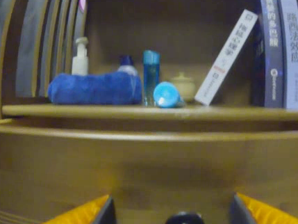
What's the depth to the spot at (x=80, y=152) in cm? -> About 15.0 centimetres
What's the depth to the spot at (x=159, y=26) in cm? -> About 62.0 centimetres
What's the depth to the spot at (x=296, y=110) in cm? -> About 28.8 centimetres
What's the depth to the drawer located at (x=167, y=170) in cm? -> About 14.6 centimetres
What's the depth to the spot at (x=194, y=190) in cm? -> About 14.5 centimetres
